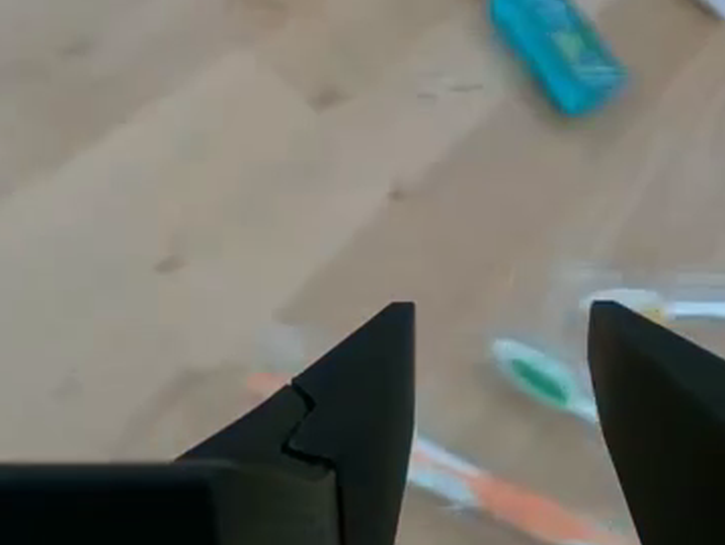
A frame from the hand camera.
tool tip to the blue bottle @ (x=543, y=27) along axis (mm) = 194
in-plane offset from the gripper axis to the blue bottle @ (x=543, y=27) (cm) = right 3.4 and up 3.3
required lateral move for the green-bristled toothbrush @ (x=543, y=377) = right
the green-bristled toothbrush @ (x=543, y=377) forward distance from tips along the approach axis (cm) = 9.4
